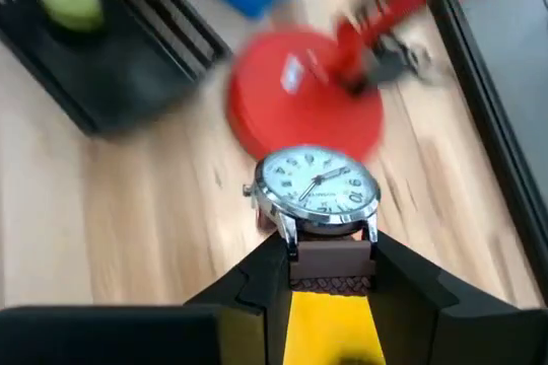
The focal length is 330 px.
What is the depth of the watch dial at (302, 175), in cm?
10.2
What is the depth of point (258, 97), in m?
0.266
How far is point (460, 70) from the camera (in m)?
0.401
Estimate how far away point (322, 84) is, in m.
0.292
